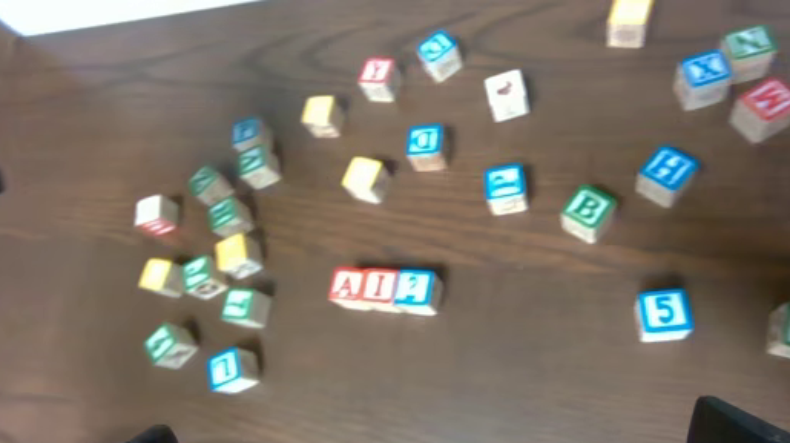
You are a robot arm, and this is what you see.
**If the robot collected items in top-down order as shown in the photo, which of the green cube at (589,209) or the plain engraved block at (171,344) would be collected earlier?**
the green cube

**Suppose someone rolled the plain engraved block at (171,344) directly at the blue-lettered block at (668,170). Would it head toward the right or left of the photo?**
right

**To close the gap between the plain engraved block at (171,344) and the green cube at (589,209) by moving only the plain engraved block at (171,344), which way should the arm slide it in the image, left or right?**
right

